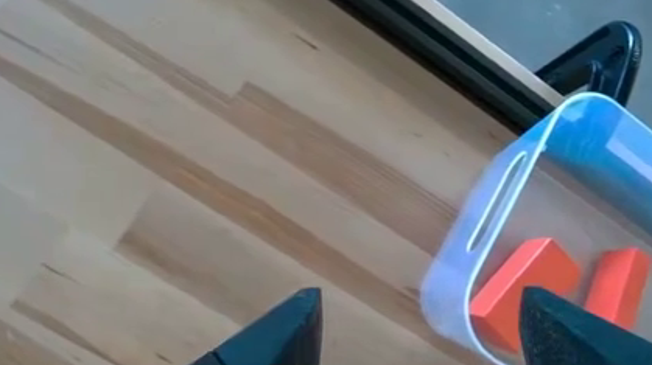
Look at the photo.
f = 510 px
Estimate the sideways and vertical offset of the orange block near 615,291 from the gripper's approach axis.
Move 130 millimetres right and 88 millimetres down.

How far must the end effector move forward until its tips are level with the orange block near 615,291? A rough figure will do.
Estimated 171 millimetres.

